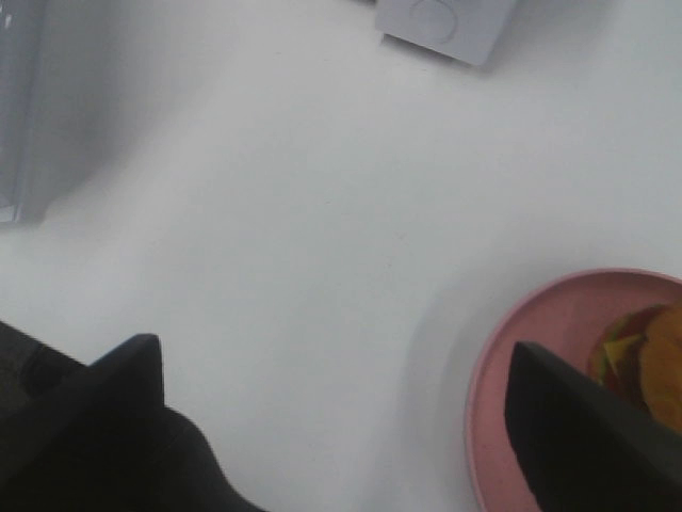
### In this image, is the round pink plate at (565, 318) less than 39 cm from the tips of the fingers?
yes

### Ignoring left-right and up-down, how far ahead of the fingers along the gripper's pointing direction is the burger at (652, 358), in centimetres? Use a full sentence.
For the fingertips to be even with the burger at (652, 358), the arm must advance 12.2 cm.

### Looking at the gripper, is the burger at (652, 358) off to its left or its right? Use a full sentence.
Measured against the claw, the burger at (652, 358) lies right.

